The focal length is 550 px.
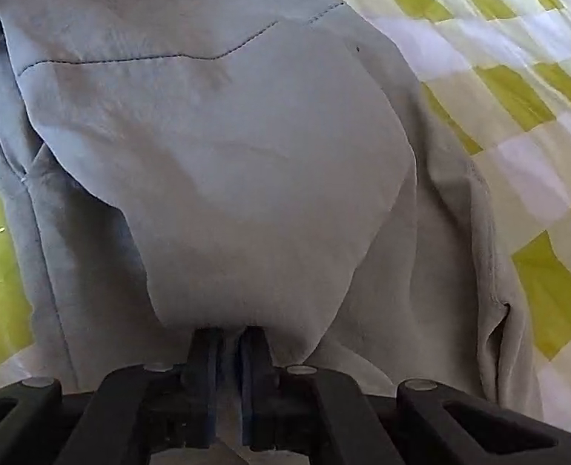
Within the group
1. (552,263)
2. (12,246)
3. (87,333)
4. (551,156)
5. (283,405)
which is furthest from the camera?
(551,156)

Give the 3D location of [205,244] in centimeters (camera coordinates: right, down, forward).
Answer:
(-2.0, 0.3, 14.1)

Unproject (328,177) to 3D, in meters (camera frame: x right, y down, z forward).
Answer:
(0.013, -0.017, 0.171)

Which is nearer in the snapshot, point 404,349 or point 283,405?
point 283,405

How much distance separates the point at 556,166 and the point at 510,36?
0.536 ft

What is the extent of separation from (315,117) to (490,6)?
1.134ft

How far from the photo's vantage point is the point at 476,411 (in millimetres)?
81

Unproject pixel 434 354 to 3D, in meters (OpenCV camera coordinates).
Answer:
(0.049, 0.040, 0.175)

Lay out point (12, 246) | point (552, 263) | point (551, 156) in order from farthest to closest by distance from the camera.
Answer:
point (551, 156) → point (552, 263) → point (12, 246)

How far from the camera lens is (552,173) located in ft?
1.039

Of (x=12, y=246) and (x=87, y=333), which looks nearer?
(x=87, y=333)

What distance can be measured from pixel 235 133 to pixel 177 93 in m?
0.024

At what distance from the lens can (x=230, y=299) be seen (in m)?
0.135

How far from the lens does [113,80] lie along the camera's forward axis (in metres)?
0.168

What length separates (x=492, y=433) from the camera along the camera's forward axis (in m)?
0.077

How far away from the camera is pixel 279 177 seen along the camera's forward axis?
163 millimetres

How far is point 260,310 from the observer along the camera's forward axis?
0.136m

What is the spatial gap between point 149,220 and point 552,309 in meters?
0.207

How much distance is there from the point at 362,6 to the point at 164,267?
0.874 ft

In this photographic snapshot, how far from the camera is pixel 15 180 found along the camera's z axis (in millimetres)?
171

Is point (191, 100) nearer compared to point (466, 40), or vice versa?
point (191, 100)

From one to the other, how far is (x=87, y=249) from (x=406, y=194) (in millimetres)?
107

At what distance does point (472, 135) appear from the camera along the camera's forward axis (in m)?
0.301
